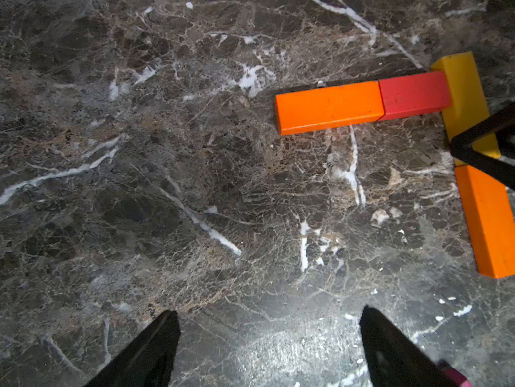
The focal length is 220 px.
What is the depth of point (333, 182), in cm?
19.4
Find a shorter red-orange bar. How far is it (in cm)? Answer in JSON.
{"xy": [343, 105], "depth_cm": 18.5}
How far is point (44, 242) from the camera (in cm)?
17.7
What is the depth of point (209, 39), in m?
0.198
